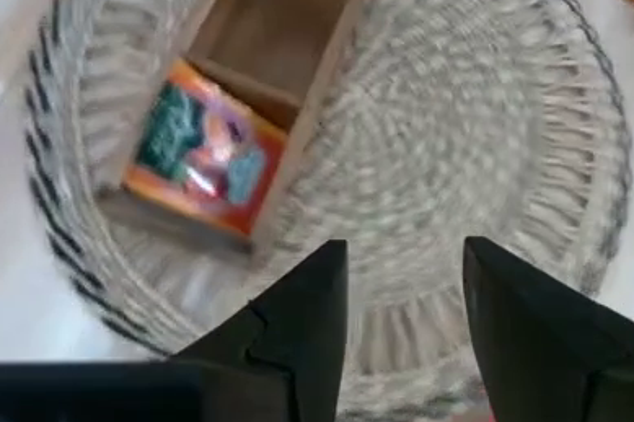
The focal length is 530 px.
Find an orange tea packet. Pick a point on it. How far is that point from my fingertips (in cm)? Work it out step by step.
Where the fingertips would meet: at (410, 264), depth ≈ 11.0 cm
Orange tea packet: at (201, 170), depth ≈ 25.5 cm
Forward = object depth − fingertip depth = 25.5 − 11.0 = 14.5 cm
Right of the fingertips ≈ -8.7 cm
Down from the fingertips ≈ -2.0 cm
Straight-line distance = √(forward² + right² + down²) = √(14.5² + (-8.7)² + (-2.0)²) = 17.0 cm
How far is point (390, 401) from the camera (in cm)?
28.6
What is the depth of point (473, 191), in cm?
33.3
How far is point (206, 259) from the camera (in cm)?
28.4
